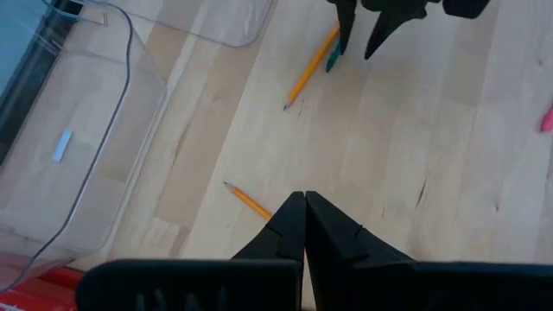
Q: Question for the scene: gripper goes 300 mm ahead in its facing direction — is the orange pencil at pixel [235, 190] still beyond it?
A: no
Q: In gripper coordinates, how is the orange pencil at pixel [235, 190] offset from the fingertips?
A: left 61 mm, down 88 mm, forward 192 mm
